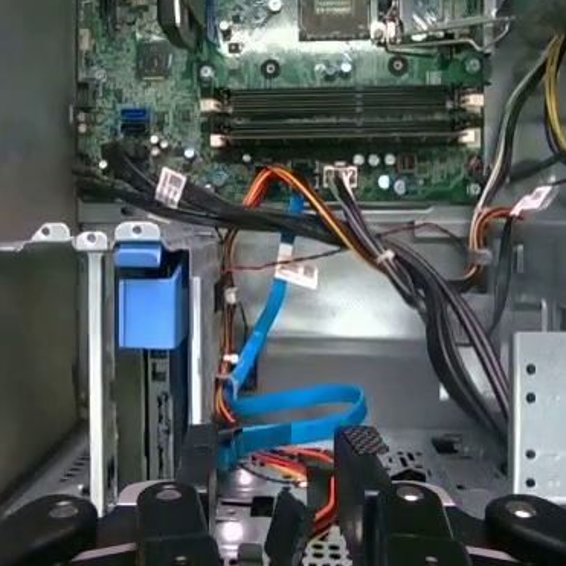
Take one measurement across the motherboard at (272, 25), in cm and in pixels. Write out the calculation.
Physical span ~ 24.9 cm
Endpoints: (80, 25), (495, 25)
Apparent span = 495 - 80 = 415 px
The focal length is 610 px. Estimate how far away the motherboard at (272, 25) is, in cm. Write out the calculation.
Distance from the camera = focal length * physical span / apparent span = 610 * 24.9 / 415 = 36.6 cm
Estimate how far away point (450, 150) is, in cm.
35.6
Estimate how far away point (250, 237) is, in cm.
33.6
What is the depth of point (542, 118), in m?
0.36
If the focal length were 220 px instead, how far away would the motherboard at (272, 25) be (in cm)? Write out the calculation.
Distance from the camera = focal length * physical span / apparent span = 220 * 24.9 / 415 = 13.2 cm
